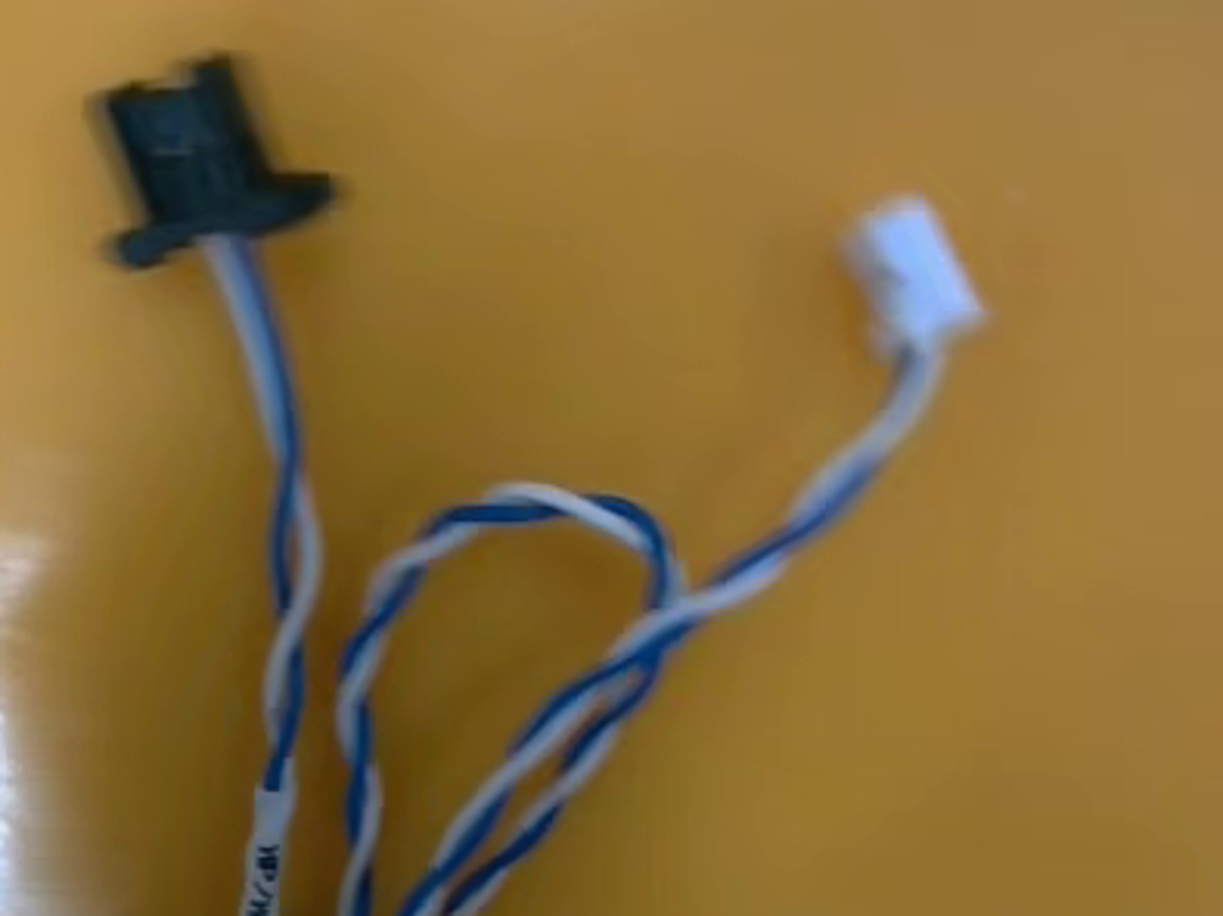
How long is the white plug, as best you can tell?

approx. 1.1 cm

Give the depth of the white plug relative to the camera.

approx. 8.4 cm

